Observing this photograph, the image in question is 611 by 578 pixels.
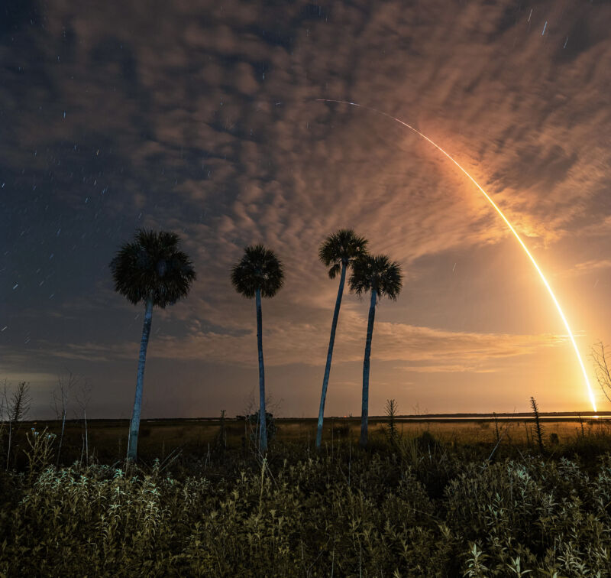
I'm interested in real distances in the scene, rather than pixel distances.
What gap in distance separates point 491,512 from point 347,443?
25785 mm

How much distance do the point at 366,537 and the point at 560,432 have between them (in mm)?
37967

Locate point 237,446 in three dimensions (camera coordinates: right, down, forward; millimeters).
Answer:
(-5178, 12025, 31281)

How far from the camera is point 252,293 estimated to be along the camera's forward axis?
3500 cm

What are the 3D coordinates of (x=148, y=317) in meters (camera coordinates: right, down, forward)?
(-11.20, 2.04, 29.12)

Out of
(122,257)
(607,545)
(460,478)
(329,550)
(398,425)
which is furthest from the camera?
(398,425)

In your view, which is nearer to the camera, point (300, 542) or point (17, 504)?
point (300, 542)

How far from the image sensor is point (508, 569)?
419cm

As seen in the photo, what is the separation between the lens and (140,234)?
30750 mm

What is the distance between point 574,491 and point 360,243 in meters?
28.4

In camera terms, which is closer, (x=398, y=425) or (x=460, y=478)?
(x=460, y=478)

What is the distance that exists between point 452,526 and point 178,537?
4.11 meters

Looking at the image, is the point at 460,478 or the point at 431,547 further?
the point at 460,478

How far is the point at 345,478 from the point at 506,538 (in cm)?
467

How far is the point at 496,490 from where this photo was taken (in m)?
7.00

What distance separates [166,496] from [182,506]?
1.04 meters

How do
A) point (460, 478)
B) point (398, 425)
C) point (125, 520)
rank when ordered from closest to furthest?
point (125, 520), point (460, 478), point (398, 425)

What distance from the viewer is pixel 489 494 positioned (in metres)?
6.12

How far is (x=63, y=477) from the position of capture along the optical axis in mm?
7691

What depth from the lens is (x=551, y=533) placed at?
5332 millimetres

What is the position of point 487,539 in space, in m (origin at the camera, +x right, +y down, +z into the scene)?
(2.34, 3.21, 5.25)

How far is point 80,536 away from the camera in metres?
5.93

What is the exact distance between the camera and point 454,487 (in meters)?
7.21
